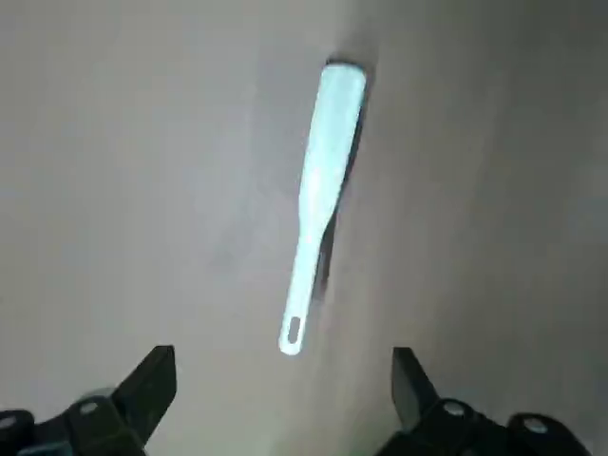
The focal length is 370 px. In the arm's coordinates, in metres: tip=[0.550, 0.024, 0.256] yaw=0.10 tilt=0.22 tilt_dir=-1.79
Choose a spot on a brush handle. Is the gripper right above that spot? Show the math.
Brush handle: pixel (309, 244)
Where the gripper would land: (315, 213)
Gap right in the image ~ -0.006 m
Gap up in the image ~ -0.033 m
Image right, in the arm's axes = (cos(yaw), sin(yaw)) = (cos(0.10), sin(0.10)) = (0.995, 0.100)
Image up, in the arm's axes = (-sin(yaw), cos(yaw)) = (-0.100, 0.995)
Move = gap right * image right + gap up * image up = -0.006 * (0.995, 0.100) + (-0.033) * (-0.100, 0.995) = (-0.003, -0.033) m
New position = tip + move = (0.550, 0.024) + (-0.003, -0.033) = (0.547, -0.009) m
Length of the move = sqrt((-0.003)**2 + (-0.033)**2) = 0.033 m
Lined up (within 0.02 m)? 0.033 >= 0.02, so no
